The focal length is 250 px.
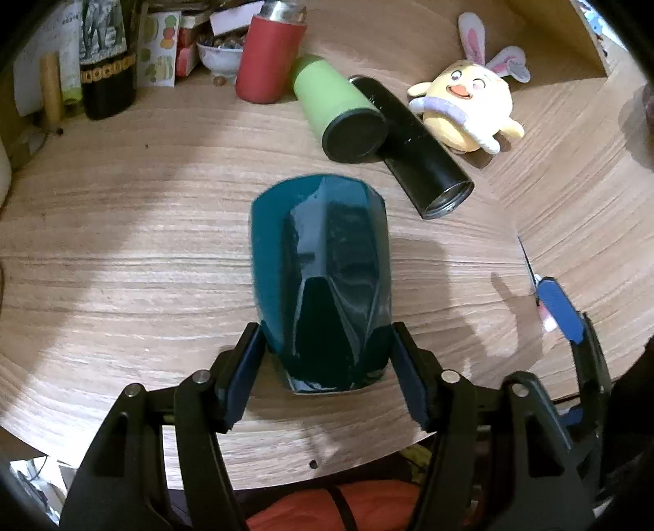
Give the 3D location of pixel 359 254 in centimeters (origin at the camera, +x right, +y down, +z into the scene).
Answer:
(1.3, -0.4, 9.8)

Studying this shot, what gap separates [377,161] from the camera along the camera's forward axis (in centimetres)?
26.1

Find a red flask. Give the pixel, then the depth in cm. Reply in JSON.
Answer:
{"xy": [268, 57], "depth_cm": 19.0}

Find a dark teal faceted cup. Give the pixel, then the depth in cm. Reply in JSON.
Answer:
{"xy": [323, 278], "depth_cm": 9.2}

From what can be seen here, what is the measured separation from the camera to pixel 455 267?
0.743ft

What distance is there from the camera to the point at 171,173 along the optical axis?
0.160m

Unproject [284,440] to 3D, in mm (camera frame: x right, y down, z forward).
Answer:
(-23, 94, 109)

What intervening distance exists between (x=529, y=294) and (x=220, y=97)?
1.602 ft

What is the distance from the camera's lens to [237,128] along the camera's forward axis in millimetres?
209

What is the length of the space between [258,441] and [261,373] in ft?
0.128

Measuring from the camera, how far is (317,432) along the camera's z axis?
0.117m

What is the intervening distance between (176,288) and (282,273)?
7.8cm

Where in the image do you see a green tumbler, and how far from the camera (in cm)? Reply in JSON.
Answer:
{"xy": [339, 110], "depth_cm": 18.4}

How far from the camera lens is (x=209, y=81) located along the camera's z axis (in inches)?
9.38

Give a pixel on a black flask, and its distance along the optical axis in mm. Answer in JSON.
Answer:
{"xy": [413, 147], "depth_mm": 211}

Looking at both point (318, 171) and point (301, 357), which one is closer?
point (301, 357)

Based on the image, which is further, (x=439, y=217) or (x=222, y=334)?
(x=439, y=217)

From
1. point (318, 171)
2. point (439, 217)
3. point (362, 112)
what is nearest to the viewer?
point (362, 112)

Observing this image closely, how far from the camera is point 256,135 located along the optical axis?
0.213 metres

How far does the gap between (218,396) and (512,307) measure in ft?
1.025

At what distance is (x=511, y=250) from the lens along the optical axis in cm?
30.4
